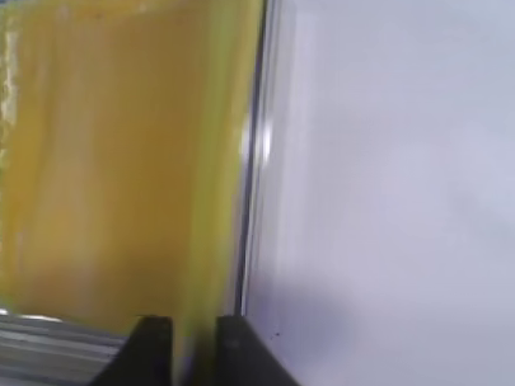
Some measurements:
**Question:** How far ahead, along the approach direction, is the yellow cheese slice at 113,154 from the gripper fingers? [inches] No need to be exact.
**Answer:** 2 in

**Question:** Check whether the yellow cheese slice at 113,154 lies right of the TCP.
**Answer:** nope

